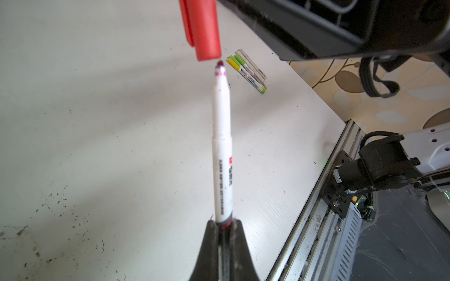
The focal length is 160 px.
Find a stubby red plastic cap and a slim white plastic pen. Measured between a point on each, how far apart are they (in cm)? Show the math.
Stubby red plastic cap: pixel (204, 32), depth ~ 6.1 cm
Slim white plastic pen: pixel (222, 145), depth ~ 8.1 cm
Offset in the image plane ~ 4.3 cm
Depth offset = 8.1 - 6.1 = 2.0 cm
Distance = sqrt(offset in the image plane**2 + depth offset**2) = sqrt(4.3**2 + 2.0**2) = 4.7 cm
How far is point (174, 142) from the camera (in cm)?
29.4
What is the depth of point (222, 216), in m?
0.087
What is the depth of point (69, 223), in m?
0.194
